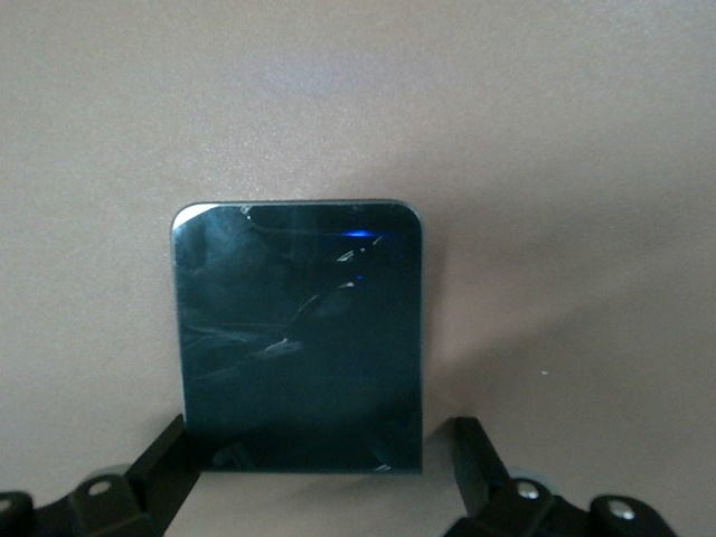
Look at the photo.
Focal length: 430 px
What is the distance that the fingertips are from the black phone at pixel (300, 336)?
2.1 inches
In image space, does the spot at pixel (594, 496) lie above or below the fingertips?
below
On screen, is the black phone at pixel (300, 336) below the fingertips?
no
